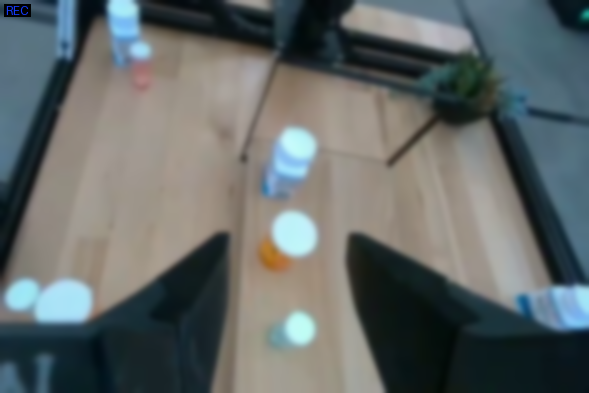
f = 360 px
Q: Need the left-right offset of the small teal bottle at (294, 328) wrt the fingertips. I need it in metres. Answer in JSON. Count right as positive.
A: {"right_m": 0.025}
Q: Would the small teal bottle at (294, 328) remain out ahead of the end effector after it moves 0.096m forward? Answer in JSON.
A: {"answer": true}
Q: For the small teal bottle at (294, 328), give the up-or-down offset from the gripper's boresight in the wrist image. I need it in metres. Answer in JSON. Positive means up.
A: {"up_m": -0.163}
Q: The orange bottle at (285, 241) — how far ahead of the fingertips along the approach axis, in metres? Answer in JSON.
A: {"answer_m": 0.206}
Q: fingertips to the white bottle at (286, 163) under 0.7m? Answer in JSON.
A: {"answer": true}
